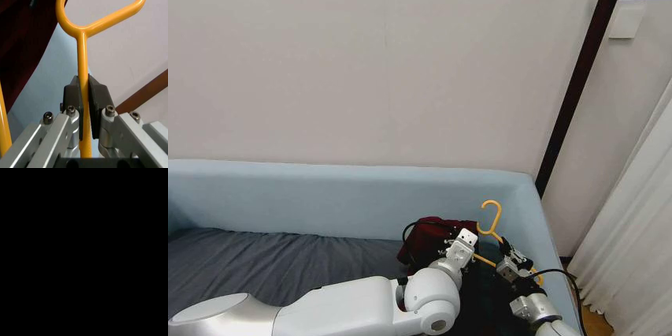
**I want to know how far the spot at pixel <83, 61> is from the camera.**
12.6 centimetres.

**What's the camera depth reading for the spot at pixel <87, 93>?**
12.1 centimetres.

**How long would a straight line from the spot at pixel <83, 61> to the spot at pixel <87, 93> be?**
2.7 centimetres.

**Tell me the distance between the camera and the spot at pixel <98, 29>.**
13.4 centimetres.

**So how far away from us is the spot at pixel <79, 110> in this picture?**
8.9 centimetres.

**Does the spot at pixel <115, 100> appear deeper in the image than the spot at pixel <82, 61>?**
Yep.

